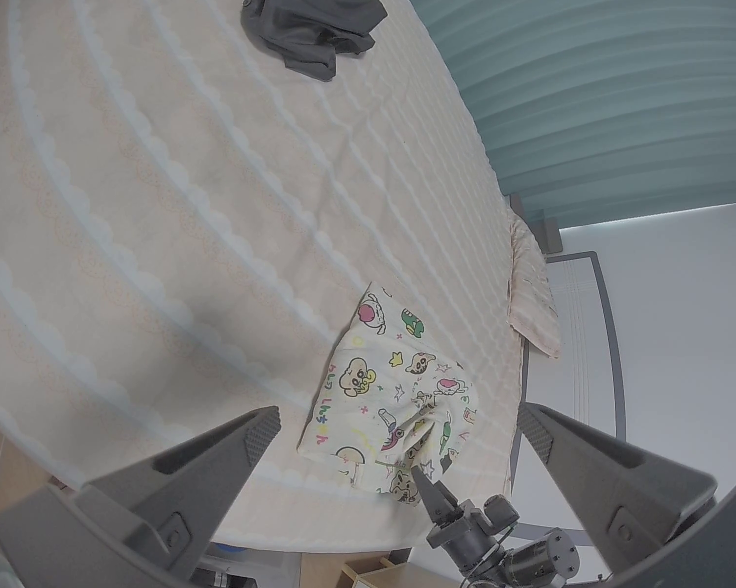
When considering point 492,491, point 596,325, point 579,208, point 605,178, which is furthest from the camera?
point 579,208

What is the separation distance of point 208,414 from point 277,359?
0.08m

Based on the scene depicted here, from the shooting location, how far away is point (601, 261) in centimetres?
110.2

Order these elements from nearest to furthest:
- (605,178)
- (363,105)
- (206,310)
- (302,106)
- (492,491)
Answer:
1. (206,310)
2. (302,106)
3. (363,105)
4. (492,491)
5. (605,178)

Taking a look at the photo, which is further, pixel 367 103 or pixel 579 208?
pixel 579 208

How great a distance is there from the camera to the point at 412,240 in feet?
1.40

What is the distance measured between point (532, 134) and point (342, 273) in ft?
4.91

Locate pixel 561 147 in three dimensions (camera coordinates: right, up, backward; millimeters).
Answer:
(1076, 834, -1054)

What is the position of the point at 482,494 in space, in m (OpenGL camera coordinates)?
(0.315, -0.588, -0.576)

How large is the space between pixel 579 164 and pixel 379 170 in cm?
151.8

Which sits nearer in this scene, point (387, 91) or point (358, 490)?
point (358, 490)

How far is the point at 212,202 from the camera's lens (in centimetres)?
19.7

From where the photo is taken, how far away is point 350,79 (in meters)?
0.34

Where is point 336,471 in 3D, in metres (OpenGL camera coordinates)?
(-0.040, -0.203, -0.257)

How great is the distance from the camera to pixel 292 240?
0.26 metres

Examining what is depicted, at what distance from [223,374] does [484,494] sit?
2.674ft

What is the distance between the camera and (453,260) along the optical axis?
1.803 ft

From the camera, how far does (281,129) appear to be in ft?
0.82

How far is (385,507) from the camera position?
30.2cm

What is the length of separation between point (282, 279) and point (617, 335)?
1375mm

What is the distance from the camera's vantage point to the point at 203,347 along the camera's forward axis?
183 millimetres

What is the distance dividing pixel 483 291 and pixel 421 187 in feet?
1.23

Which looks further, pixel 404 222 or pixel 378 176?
pixel 404 222
